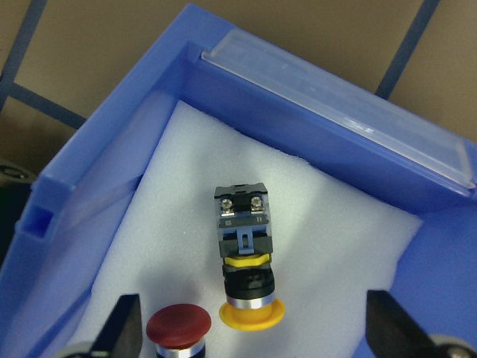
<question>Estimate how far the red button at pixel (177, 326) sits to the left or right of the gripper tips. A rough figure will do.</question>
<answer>4 cm to the left</answer>
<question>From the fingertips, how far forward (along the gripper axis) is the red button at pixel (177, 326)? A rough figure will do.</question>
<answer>about 5 cm</answer>
